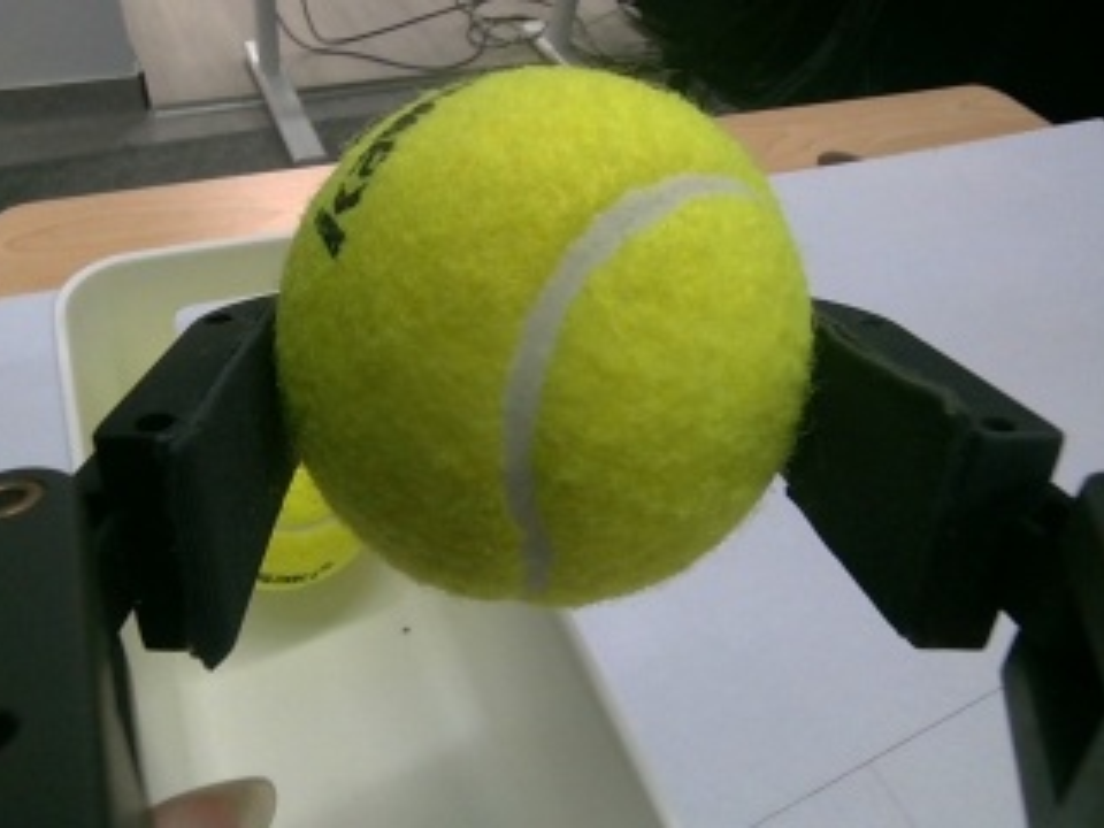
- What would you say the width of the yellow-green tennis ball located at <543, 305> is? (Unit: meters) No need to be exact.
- 0.06 m
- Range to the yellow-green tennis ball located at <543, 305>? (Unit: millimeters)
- 77 mm
